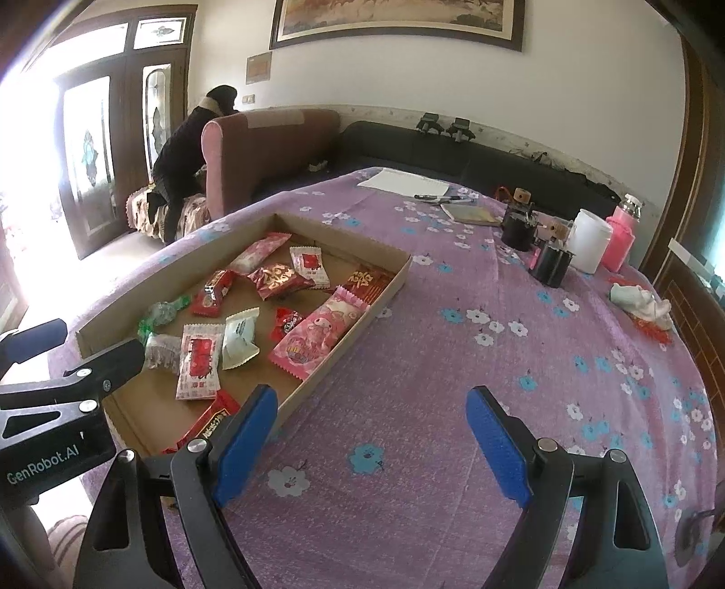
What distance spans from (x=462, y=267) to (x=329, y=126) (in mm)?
1717

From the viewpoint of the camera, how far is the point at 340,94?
153.8 centimetres

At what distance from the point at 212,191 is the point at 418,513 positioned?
1546 millimetres

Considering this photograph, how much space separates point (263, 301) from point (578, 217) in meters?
0.545

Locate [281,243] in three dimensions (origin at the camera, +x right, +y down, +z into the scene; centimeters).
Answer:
(-10.9, -8.5, 32.5)

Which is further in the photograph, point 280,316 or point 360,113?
point 360,113

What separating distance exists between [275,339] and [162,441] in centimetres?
12.1

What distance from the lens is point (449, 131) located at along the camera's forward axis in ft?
4.399

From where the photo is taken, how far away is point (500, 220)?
0.521 m

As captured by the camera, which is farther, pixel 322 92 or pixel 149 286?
pixel 322 92

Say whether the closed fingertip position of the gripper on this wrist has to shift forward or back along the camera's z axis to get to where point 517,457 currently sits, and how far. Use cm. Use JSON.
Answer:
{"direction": "back", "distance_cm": 6.4}

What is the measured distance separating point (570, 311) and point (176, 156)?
191.5 cm

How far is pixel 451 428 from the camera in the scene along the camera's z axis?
0.185m

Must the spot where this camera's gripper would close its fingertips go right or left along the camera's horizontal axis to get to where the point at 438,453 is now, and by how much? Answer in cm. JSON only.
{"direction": "right", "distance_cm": 4.6}

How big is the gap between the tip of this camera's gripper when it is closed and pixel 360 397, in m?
0.076

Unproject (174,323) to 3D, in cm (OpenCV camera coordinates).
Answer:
(-18.8, 1.1, 22.2)

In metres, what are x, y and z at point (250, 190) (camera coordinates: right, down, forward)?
(-0.637, -0.650, 1.295)

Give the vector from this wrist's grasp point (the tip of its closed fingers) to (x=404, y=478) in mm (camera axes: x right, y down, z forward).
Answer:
(21, 69, 25)

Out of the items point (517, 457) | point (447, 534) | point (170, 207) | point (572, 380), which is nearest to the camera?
point (517, 457)

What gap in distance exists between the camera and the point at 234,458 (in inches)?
2.69

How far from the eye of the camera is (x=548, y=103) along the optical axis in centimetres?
102.6

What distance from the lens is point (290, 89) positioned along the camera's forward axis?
1628 millimetres

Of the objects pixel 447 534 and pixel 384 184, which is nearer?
pixel 447 534

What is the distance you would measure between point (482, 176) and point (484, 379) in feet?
4.679

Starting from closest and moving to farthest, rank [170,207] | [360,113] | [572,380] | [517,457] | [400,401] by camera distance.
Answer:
[517,457] < [400,401] < [572,380] < [170,207] < [360,113]

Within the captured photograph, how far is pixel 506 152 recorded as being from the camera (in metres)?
1.266

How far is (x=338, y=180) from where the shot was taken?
0.605 metres
